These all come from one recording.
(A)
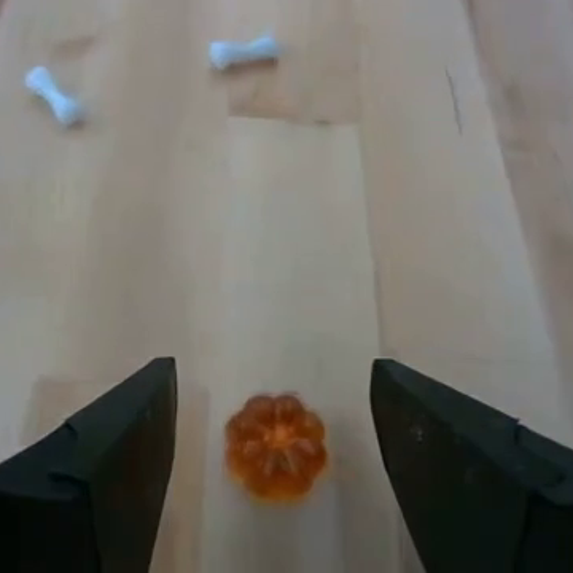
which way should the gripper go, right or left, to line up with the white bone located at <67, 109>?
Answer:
left
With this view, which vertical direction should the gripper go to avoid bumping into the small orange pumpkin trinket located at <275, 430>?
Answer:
up
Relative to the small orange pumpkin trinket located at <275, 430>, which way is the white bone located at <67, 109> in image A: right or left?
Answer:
left
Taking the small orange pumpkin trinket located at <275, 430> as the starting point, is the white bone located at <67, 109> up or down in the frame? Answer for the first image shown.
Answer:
up
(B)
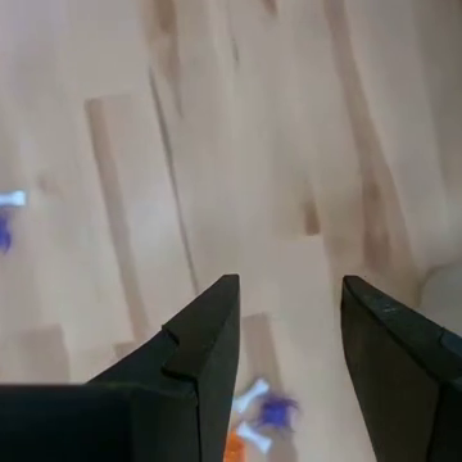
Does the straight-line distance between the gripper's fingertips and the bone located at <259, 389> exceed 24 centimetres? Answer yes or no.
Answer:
no
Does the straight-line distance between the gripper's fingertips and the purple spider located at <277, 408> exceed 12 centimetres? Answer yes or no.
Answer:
yes
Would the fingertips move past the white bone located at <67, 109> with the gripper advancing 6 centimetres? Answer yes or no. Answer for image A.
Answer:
no
